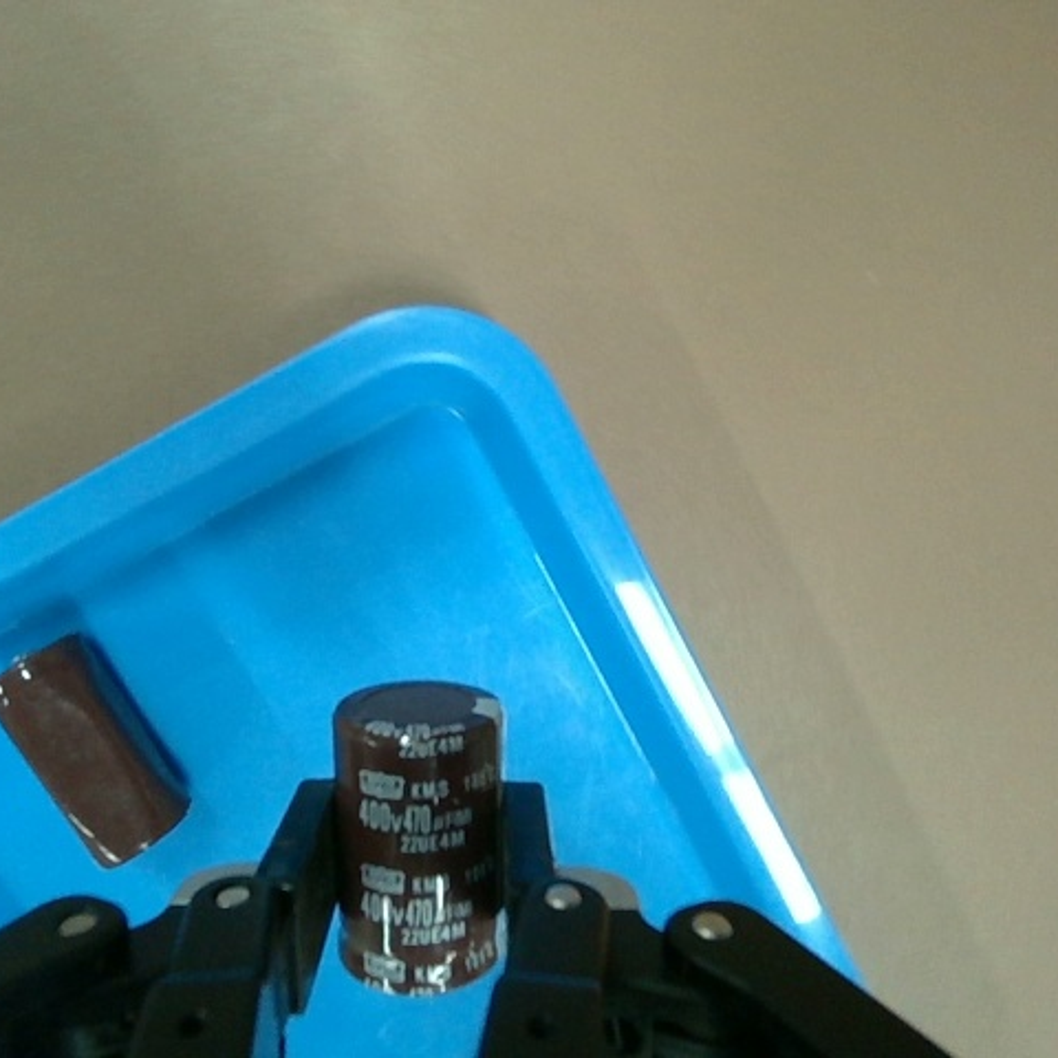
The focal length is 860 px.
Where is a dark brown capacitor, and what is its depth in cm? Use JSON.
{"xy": [415, 805], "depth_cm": 13.8}
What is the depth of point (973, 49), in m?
0.238
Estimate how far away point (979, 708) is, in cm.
26.3
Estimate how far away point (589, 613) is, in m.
0.242
